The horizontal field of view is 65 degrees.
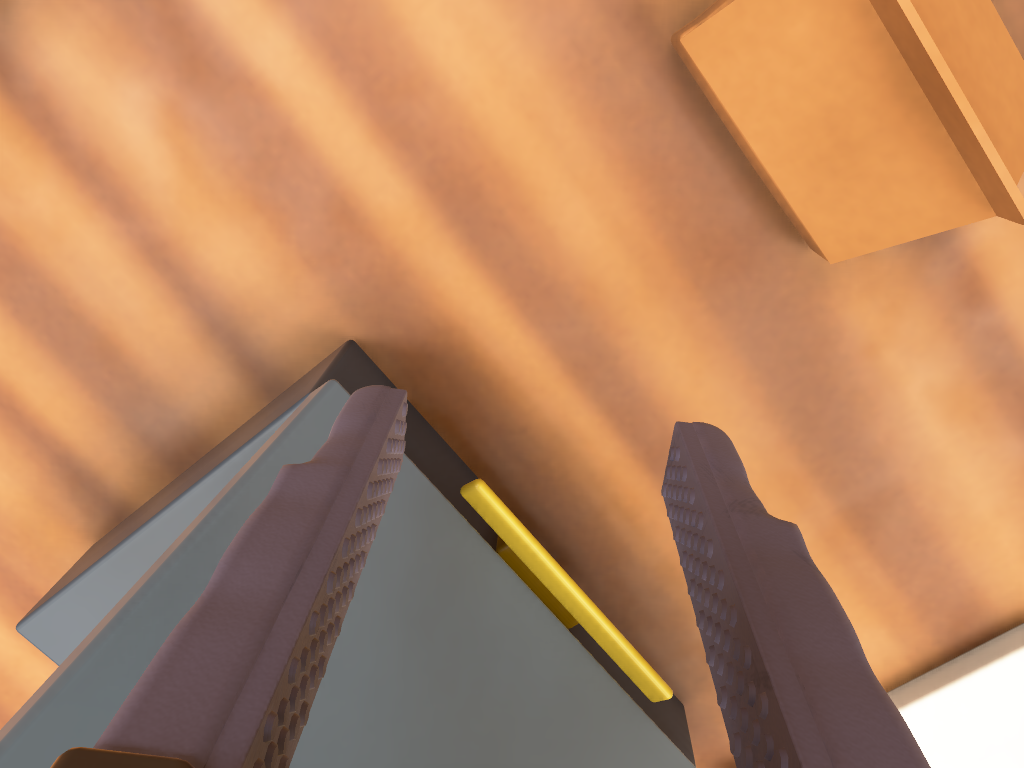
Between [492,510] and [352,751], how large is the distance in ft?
0.260

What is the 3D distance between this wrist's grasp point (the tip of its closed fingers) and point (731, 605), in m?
0.065

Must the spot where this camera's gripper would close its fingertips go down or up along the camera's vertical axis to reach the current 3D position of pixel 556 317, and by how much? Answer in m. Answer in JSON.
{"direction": "up", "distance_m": 0.034}

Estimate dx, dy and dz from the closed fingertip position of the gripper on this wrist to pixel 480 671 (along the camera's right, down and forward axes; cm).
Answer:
(-1.4, 6.5, 4.6)

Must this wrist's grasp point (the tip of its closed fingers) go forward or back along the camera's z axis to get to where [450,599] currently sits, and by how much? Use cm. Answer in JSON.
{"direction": "forward", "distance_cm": 4.9}

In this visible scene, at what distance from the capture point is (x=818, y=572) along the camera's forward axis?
11.6cm

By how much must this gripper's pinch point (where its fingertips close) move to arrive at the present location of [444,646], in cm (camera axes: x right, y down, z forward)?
(-2.3, 5.6, 4.0)

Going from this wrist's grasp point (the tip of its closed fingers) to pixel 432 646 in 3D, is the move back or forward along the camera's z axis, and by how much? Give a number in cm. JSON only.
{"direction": "forward", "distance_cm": 3.8}

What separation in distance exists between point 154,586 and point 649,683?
161 mm

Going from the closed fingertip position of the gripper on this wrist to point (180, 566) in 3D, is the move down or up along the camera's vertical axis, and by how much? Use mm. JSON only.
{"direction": "down", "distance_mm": 26}

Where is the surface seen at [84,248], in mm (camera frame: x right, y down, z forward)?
(-142, -45, 266)

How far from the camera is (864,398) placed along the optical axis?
0.892 ft

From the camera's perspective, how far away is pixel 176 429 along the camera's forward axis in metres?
0.290

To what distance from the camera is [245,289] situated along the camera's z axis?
0.882 feet

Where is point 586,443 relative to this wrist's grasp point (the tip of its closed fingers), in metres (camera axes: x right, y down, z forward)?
(0.021, 0.009, 0.116)

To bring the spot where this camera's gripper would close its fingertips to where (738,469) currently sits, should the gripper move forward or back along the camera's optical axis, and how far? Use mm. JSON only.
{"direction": "back", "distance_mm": 22}

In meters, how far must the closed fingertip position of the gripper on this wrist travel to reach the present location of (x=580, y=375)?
0.109

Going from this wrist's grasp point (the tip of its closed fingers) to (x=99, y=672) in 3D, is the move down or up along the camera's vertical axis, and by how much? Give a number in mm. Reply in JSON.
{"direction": "down", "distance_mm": 41}

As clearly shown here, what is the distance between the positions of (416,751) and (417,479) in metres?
0.071

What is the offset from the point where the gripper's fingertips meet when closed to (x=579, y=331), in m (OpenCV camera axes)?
(0.017, -0.030, 0.101)
